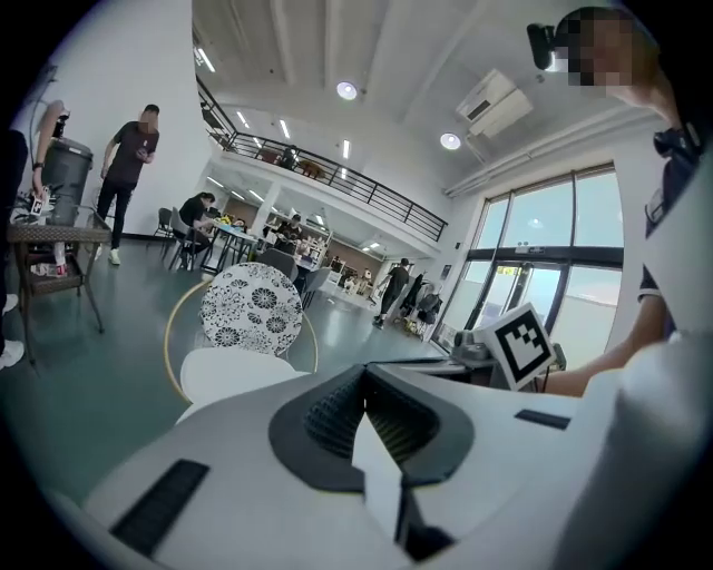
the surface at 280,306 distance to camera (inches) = 26.0
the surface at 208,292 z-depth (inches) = 18.5
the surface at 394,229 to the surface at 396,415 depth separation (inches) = 173.9
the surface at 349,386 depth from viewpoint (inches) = 3.4
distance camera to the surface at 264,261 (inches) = 60.5
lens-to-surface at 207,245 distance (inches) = 76.6
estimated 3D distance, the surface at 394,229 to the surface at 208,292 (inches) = 179.9
